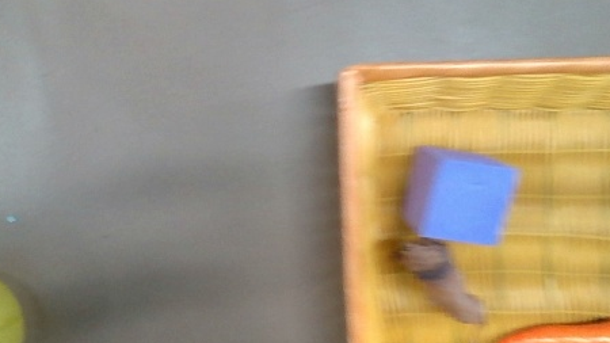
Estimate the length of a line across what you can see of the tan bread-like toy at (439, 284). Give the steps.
Physical size ≈ 2.8 cm
Edges: (428, 292), (459, 273)
Apparent size = √((459 - 428)² + (292 - 273)²) = 36 px
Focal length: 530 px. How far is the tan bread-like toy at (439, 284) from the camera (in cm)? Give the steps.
Distance = focal length × physical size / apparent size = 530 × 2.8 / 36 = 41.2 cm
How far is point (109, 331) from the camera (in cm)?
49.0
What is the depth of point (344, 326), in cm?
47.2
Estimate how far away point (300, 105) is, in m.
0.456
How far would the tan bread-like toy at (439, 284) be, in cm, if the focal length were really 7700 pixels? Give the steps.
Distance = focal length × physical size / apparent size = 7700 × 2.8 / 36 = 598.9 cm
